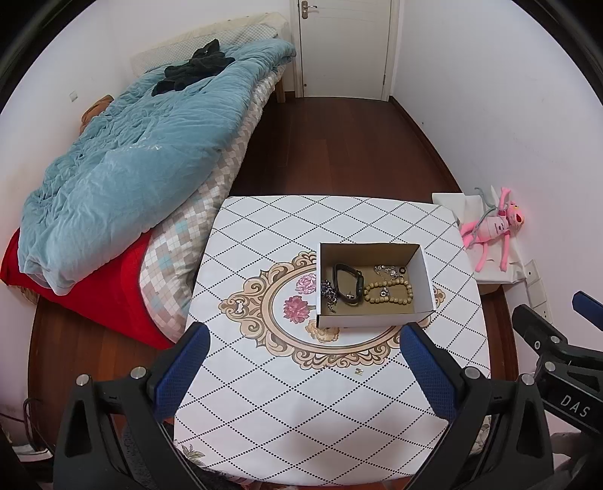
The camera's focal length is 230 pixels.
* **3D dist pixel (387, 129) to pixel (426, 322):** 164 cm
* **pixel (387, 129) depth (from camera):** 150 cm
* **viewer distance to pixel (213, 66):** 94 cm
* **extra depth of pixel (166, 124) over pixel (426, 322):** 10 cm
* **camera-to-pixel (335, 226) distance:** 46 cm
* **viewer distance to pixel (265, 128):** 153 cm
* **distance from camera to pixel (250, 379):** 32 cm
